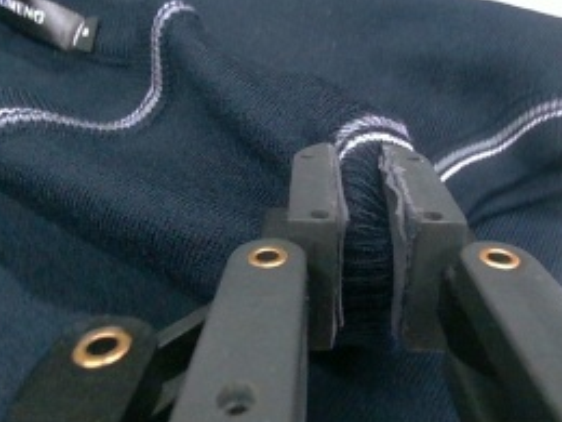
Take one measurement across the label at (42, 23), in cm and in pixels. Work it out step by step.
Real span ~ 1.7 cm
Edge pixels: (37, 37), (51, 1)
Span in pixels = sqrt((51 - 37)**2 + (37 - 1)**2) = 39 px
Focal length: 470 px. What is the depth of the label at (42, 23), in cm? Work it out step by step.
Distance = focal length * real span / span in pixels = 470 * 1.7 / 39 = 20.5 cm
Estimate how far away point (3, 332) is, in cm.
13.2
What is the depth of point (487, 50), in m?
0.20
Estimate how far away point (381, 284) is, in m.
0.09
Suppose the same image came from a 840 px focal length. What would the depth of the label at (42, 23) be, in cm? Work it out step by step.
Distance = focal length * real span / span in pixels = 840 * 1.7 / 39 = 36.6 cm
